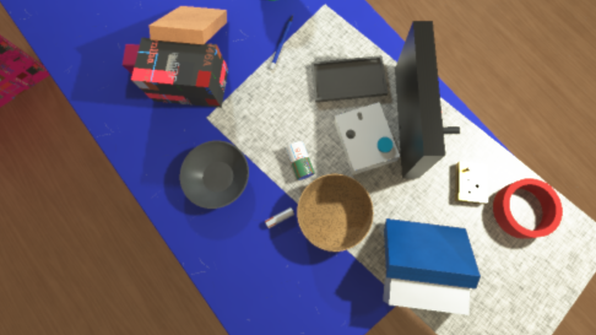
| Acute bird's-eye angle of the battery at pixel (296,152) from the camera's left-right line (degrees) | 70 deg |
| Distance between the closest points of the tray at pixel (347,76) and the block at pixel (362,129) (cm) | 2.5 centimetres |
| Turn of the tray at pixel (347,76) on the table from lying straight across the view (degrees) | 5 deg |
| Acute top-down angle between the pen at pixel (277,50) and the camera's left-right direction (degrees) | 71 deg |
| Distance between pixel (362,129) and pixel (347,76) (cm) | 12.1 centimetres |
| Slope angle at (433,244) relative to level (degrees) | 46 deg |
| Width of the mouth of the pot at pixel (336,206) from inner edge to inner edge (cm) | 12.2 centimetres |
